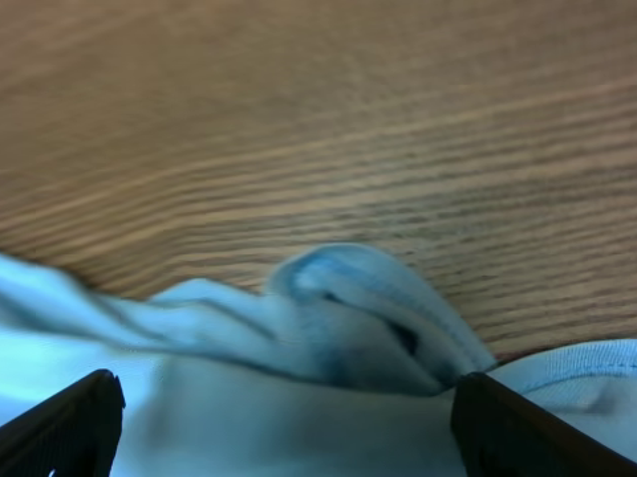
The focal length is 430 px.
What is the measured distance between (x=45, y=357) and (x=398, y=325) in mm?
121

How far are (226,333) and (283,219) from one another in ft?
0.141

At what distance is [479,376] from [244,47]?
138 mm

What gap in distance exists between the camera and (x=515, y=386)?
13.0 cm

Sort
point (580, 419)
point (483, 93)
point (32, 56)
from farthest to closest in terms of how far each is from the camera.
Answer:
point (32, 56) → point (483, 93) → point (580, 419)

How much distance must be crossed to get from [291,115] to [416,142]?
45mm

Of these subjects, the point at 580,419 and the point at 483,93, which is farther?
the point at 483,93

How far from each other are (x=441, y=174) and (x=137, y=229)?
0.357 feet

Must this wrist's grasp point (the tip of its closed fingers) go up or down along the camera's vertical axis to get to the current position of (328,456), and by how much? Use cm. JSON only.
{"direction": "down", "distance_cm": 2.9}

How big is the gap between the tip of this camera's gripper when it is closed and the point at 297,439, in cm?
4.2

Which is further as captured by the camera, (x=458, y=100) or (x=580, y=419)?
(x=458, y=100)

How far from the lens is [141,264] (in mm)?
152

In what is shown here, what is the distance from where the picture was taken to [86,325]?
148 millimetres

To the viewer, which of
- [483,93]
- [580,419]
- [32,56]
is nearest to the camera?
[580,419]

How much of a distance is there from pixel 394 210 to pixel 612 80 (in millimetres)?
80

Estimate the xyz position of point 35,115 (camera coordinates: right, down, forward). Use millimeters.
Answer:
(-117, -51, 168)

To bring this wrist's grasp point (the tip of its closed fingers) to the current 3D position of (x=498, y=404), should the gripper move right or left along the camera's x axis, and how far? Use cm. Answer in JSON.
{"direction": "right", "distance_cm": 3.9}

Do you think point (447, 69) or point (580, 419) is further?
point (447, 69)

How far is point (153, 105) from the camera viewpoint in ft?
0.531

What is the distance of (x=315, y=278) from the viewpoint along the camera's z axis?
142mm

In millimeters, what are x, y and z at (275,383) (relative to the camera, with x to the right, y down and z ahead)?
(-14, 45, 133)

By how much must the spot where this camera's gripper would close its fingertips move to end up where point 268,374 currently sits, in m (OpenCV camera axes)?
(-0.009, 0.009, 0.042)

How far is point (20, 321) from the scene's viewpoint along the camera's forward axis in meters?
0.150

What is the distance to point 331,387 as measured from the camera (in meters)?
0.132

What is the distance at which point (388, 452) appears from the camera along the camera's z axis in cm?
12.4

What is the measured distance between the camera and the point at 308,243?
0.146m

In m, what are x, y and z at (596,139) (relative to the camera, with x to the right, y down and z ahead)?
(0.087, -0.031, 0.140)
